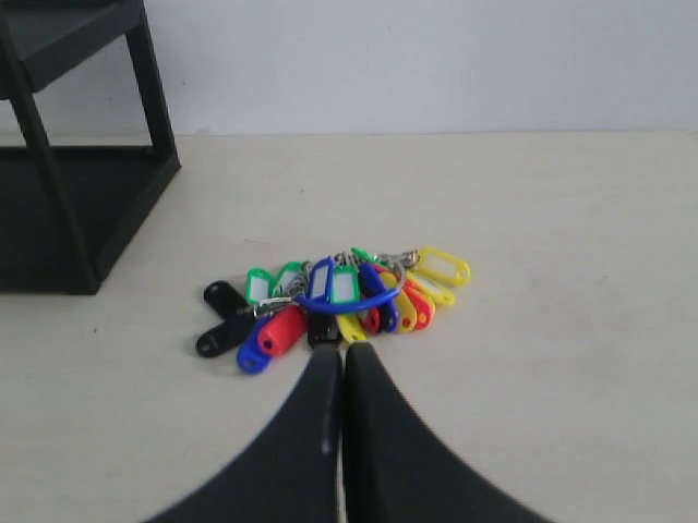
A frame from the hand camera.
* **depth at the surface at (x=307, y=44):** 62.5 cm
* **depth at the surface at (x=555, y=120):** 66.2 cm
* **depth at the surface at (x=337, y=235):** 49.7 cm
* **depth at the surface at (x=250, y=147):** 67.0 cm
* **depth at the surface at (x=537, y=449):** 30.9 cm
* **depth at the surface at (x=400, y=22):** 60.6 cm
